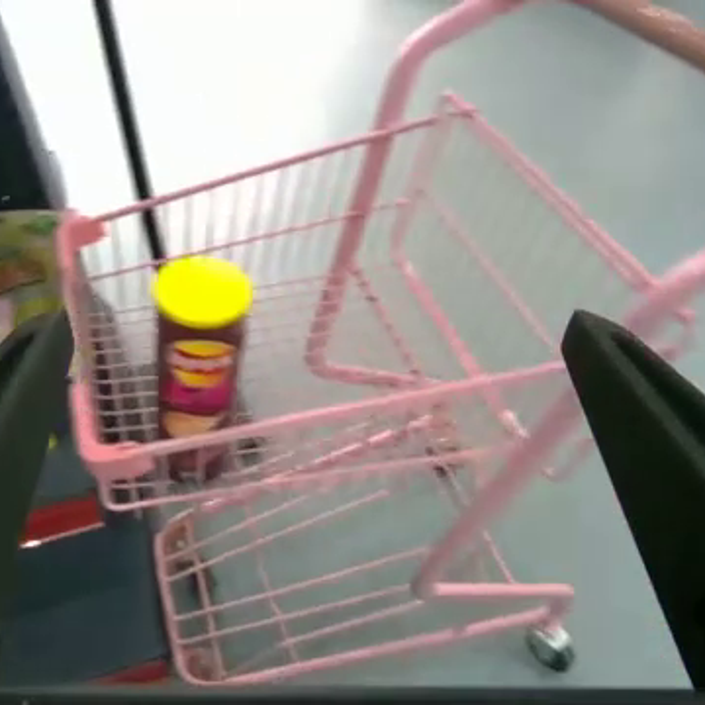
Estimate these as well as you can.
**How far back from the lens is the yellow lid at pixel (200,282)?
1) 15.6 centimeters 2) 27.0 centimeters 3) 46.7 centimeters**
3)

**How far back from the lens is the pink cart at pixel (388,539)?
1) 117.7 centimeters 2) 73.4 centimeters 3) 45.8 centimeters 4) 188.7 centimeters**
1)

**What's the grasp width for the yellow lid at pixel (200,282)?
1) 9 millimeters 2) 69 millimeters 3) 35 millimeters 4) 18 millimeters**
2)

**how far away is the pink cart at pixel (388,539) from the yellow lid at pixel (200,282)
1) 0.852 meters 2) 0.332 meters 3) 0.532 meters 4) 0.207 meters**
1)

